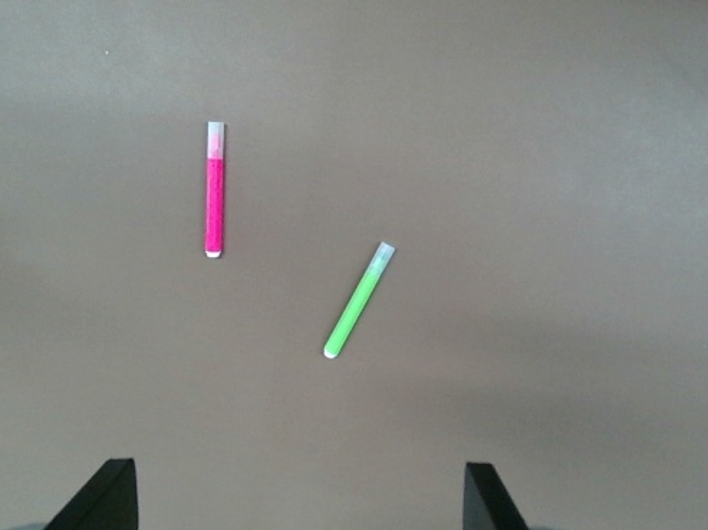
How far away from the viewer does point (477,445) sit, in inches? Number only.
23.9
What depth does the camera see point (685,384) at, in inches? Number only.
23.5
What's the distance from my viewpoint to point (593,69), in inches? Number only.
21.3
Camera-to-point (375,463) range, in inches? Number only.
24.0
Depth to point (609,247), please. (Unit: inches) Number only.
22.4
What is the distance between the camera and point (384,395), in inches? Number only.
23.5
